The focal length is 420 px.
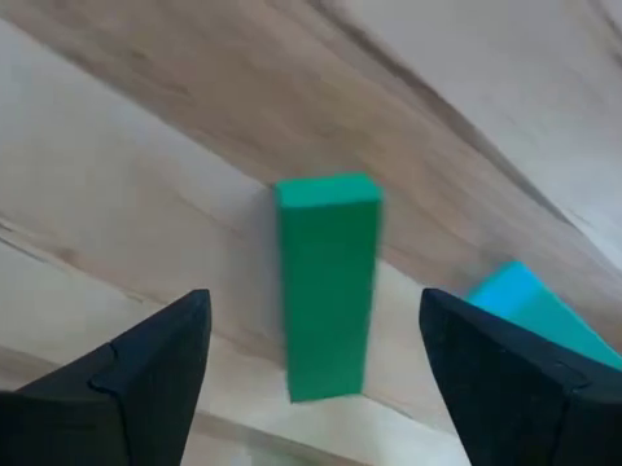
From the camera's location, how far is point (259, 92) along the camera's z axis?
9.5cm

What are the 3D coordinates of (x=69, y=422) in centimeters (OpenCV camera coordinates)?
(-2.8, 2.2, 4.6)

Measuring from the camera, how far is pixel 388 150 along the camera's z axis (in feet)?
0.362

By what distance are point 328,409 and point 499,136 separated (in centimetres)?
11.8

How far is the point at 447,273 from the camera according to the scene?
0.457 feet

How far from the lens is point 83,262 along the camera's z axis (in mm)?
109

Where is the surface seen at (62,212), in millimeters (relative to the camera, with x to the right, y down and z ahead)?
(-62, -5, 101)

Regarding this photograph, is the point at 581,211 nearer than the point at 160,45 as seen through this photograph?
No

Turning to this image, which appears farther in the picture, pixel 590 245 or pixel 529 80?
pixel 590 245

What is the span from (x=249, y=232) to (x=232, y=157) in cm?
2.3

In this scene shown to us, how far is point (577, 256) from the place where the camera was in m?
0.147

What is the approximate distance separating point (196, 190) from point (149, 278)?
0.103ft

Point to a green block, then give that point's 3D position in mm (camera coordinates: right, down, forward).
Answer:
(327,285), at (4, 15, 119)

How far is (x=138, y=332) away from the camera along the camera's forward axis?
77mm

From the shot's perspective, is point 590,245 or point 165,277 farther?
point 590,245

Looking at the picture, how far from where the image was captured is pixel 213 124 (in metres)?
0.097

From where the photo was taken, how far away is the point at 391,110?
104 millimetres

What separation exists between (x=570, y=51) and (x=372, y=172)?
5.5 cm
